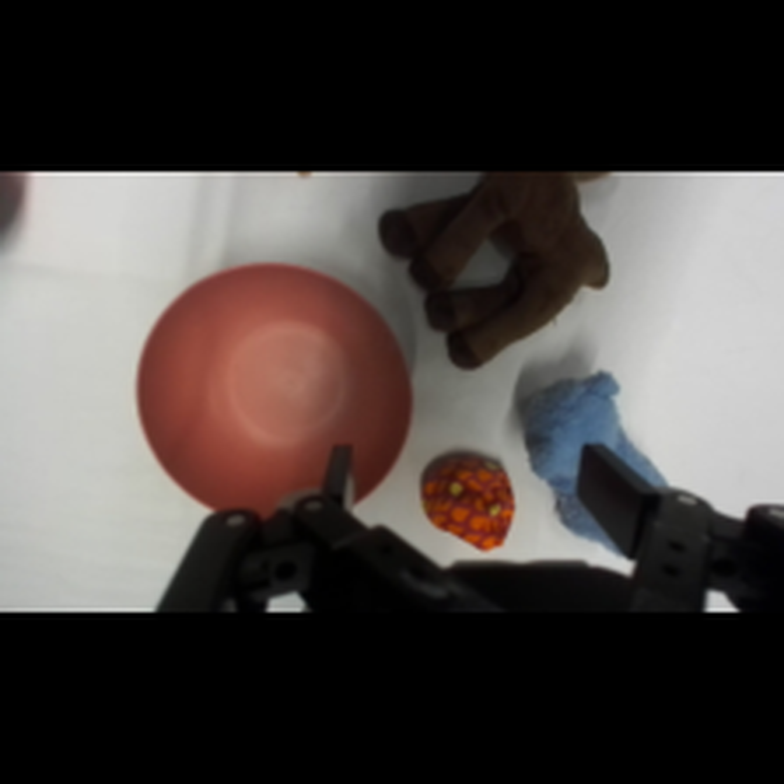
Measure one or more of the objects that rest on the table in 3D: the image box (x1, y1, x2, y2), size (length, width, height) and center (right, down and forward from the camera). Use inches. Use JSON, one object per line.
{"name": "brown stuffed animal", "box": [382, 172, 609, 368], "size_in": [5.0, 4.7, 2.1], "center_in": [2.9, -3.7, 11.5]}
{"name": "orange patterned ball", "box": [424, 455, 514, 553], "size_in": [2.8, 2.2, 2.2], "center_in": [2.4, 3.1, 13.1]}
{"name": "red bowl", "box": [136, 266, 413, 518], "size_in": [6.8, 6.4, 2.2], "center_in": [-3.1, -0.1, 12.1]}

